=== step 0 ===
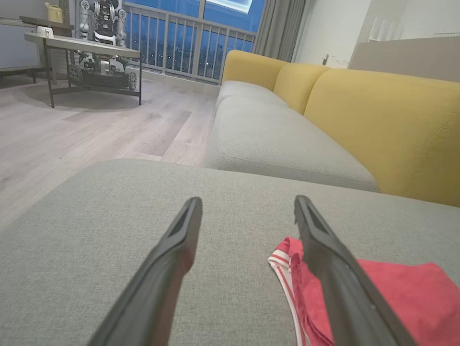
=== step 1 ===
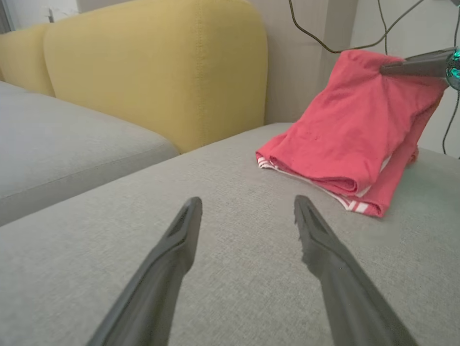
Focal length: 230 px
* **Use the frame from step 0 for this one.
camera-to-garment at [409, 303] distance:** 200 millimetres
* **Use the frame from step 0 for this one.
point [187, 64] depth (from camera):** 3761 millimetres
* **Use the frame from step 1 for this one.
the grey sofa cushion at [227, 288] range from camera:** 162 millimetres
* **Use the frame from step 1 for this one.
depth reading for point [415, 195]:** 289 millimetres
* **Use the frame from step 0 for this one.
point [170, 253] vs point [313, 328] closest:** point [170, 253]
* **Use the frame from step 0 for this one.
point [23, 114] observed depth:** 1551 millimetres
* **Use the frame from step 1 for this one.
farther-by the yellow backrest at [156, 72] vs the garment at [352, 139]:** 349 millimetres
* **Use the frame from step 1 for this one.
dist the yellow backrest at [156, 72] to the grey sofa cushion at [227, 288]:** 615 millimetres
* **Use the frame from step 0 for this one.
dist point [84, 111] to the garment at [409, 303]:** 2143 millimetres
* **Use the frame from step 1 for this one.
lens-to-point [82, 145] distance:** 501 millimetres
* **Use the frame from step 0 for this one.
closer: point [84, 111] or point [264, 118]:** point [264, 118]
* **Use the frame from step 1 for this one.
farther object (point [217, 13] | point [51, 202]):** point [217, 13]
